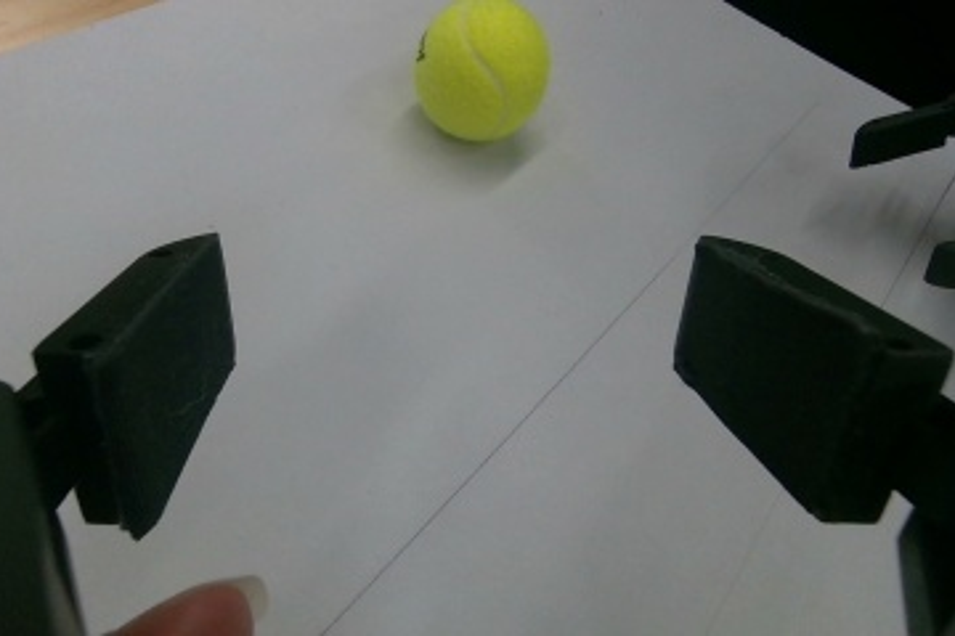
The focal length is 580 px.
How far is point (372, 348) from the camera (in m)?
0.23
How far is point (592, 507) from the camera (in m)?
0.21
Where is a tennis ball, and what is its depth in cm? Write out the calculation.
Position in the image: (484, 46)
Edges: (415, 70), (547, 70)
Size in pixels = 547 − 415 = 132 px
Physical size ≈ 6.2 cm
Depth = focal length × physical size ÷ size in pixels = 580 × 6.2 ÷ 132 = 27.2 cm
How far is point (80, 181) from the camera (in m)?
0.25
